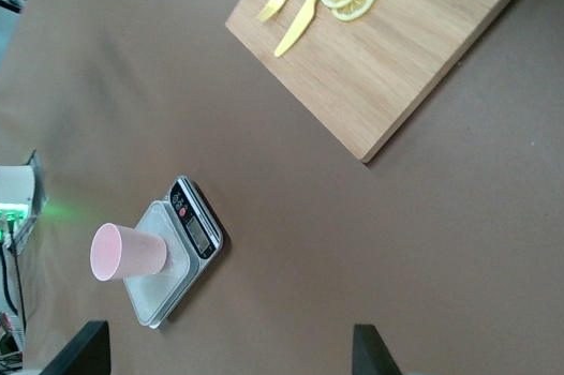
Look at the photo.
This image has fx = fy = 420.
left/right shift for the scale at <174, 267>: left by 10.9 cm
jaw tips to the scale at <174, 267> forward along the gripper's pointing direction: 41.2 cm
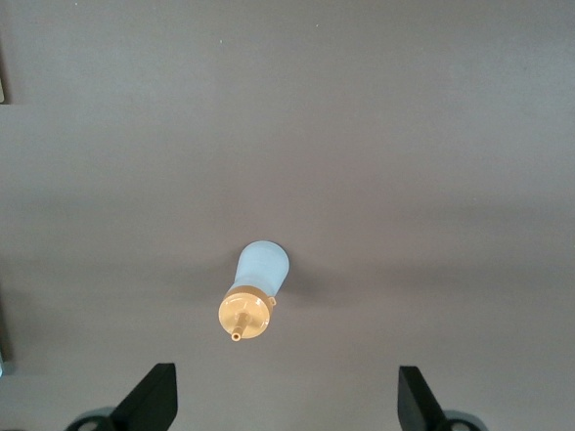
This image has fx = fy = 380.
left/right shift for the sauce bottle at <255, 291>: left by 4.9 cm
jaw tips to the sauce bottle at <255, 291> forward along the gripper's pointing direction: 23.0 cm
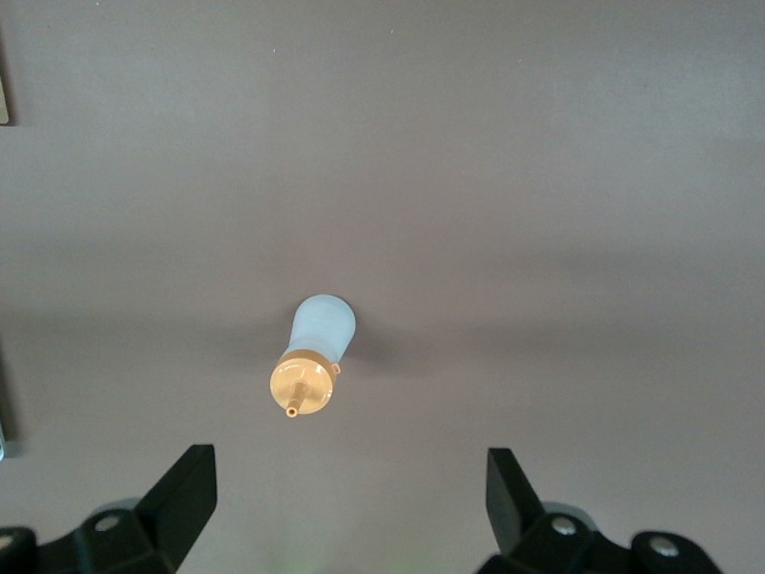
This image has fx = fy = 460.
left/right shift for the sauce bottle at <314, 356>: left by 4.7 cm
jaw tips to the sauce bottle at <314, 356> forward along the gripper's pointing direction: 23.0 cm
